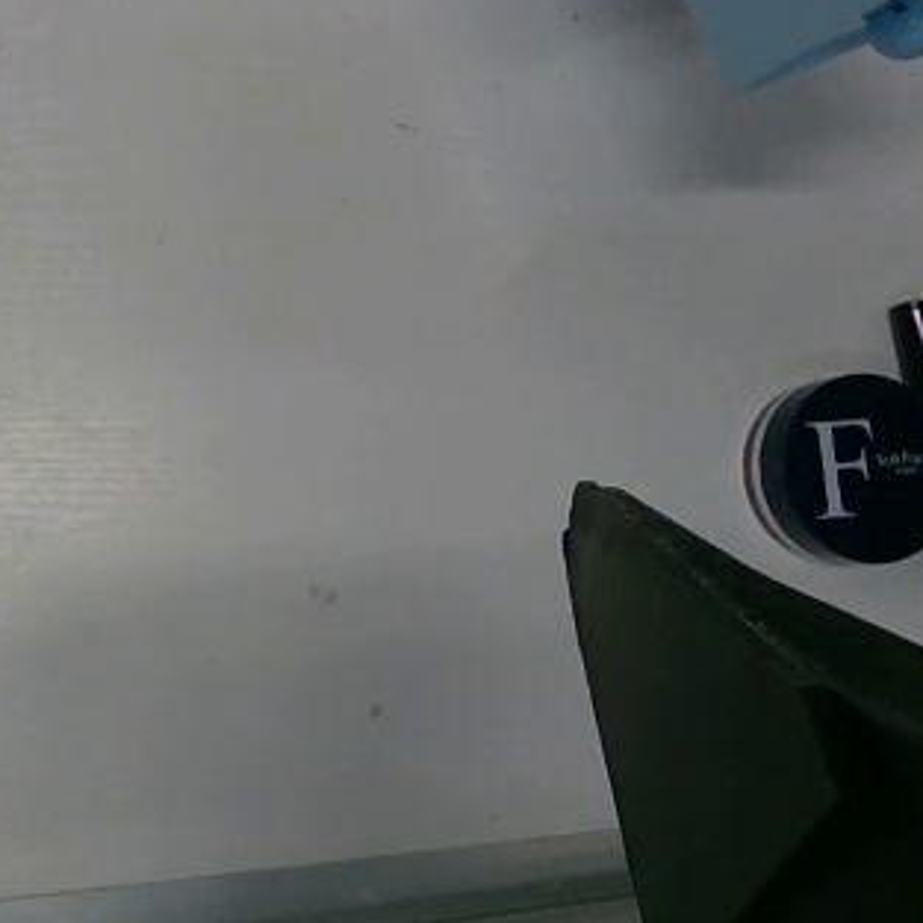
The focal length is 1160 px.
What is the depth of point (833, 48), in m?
0.302
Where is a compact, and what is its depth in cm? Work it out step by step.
Position in the image: (856, 482)
Edge pixels: (853, 375), (853, 561)
Span in pixels = 561 - 375 = 186 px
Real span ≈ 6.2 cm
Depth = focal length × real span / span in pixels = 1160 × 6.2 / 186 = 38.7 cm
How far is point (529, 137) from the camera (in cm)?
40.8
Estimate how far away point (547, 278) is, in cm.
40.2
